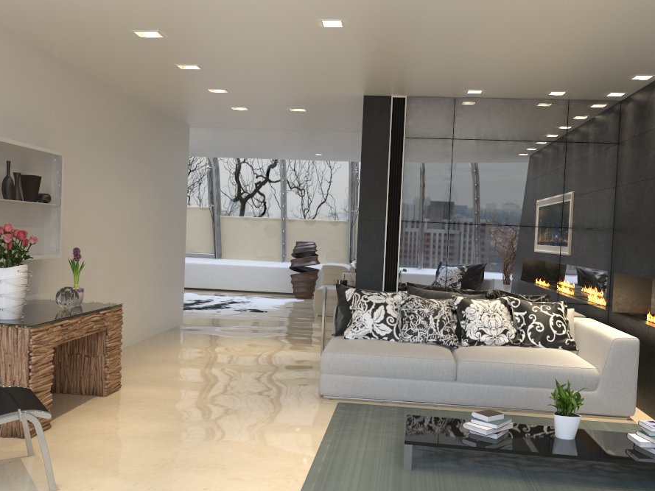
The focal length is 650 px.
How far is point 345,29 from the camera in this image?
15.5ft

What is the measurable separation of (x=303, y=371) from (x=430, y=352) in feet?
5.31

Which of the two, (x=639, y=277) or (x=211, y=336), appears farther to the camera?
(x=211, y=336)

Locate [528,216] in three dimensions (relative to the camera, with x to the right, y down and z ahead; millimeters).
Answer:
(2076, -296, 6752)

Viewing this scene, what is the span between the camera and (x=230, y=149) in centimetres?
1201

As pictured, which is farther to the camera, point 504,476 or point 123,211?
point 123,211

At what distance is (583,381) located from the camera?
5.36 m

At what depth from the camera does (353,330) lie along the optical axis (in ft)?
19.9

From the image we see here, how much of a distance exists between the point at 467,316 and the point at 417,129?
6.73 feet

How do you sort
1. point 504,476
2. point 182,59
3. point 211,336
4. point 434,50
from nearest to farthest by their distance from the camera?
point 504,476
point 434,50
point 182,59
point 211,336

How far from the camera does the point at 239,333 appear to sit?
895 cm

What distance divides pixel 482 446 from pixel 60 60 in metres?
4.85

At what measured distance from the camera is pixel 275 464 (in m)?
3.98

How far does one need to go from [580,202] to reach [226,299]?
803 centimetres

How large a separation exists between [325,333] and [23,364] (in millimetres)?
3462

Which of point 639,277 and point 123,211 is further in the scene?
point 123,211

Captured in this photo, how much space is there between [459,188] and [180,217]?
4314 mm

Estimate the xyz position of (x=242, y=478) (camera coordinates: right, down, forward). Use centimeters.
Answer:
(-49, 134, 373)

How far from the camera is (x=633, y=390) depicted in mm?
5323

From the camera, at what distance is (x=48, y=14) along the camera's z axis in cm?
467

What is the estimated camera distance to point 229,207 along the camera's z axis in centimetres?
1507

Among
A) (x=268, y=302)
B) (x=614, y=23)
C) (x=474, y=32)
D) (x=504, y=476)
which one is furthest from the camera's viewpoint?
(x=268, y=302)

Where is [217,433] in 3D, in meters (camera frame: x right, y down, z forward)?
(-0.77, 1.32, 4.53)
